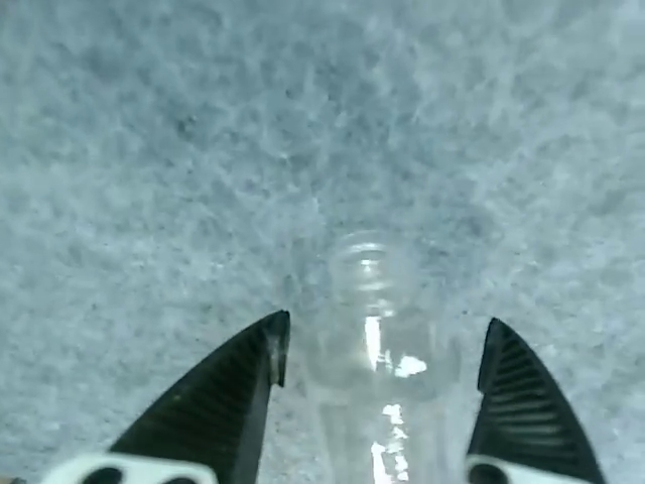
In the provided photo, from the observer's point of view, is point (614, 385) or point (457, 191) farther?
point (614, 385)

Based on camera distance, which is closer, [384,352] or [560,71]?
[560,71]

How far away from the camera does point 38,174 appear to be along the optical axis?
12.4cm

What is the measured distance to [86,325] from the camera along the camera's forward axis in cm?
14.7

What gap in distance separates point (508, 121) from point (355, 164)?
38 millimetres

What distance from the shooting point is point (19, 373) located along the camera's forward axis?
158mm

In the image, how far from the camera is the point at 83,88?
4.46 inches

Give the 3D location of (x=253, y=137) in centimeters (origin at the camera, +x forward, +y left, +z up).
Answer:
(11.5, 2.0, 2.7)

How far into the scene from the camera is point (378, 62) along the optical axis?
0.346 ft

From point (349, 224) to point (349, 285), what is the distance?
0.061 feet

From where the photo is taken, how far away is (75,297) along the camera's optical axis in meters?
0.142

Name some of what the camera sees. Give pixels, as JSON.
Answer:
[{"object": "clear bottle", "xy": [374, 344]}]

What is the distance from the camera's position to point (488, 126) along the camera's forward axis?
4.33 inches

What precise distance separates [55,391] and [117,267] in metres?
0.062

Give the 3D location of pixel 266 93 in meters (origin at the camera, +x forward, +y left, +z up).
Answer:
(0.110, 0.016, 0.036)

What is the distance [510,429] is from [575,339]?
64mm

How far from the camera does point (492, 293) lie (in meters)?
0.130
